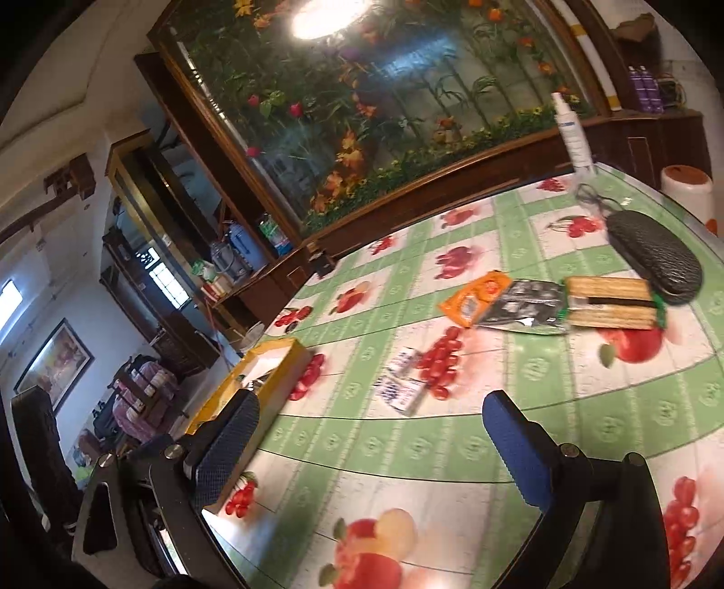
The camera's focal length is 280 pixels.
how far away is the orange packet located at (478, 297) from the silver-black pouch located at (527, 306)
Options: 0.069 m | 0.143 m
0.069 m

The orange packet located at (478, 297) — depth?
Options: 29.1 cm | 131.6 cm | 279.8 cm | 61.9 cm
29.1 cm

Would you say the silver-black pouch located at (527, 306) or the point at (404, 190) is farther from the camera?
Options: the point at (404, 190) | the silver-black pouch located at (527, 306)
the point at (404, 190)

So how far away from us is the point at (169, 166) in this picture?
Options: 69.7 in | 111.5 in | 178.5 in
69.7 in

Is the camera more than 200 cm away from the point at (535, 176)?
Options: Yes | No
No

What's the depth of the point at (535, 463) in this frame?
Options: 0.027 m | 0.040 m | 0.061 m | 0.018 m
0.061 m

